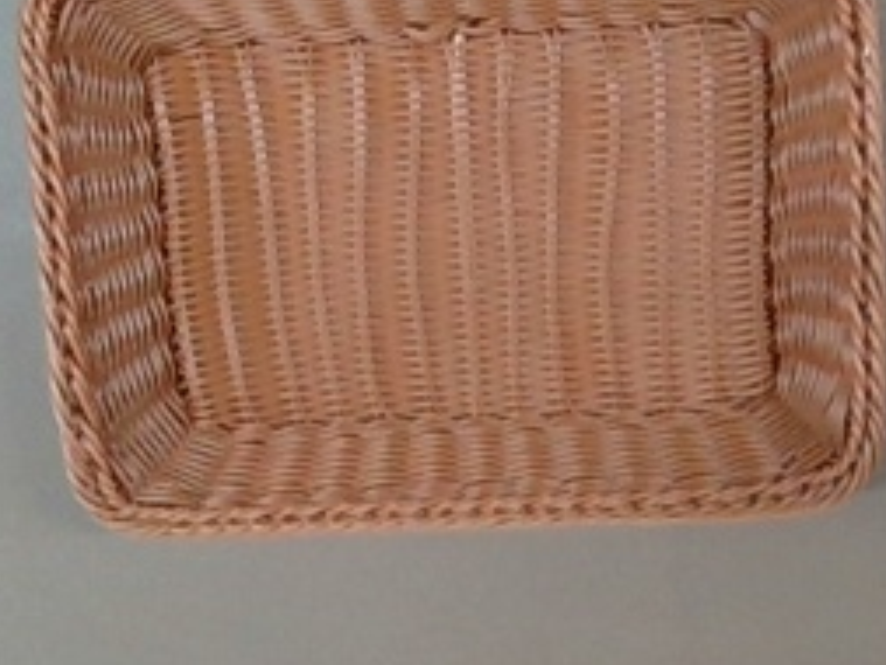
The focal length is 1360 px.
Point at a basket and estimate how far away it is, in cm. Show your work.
Position in the image: (439, 222)
Edge pixels: (40, 243), (880, 209)
Span in pixels = √((880 − 40)² + (243 − 209)²) = 841 px
Real span ≈ 34.3 cm
Depth = focal length × real span ÷ span in pixels = 1360 × 34.3 ÷ 841 = 55.5 cm
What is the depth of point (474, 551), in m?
0.639
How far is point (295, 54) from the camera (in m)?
0.599
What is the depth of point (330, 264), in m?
0.613
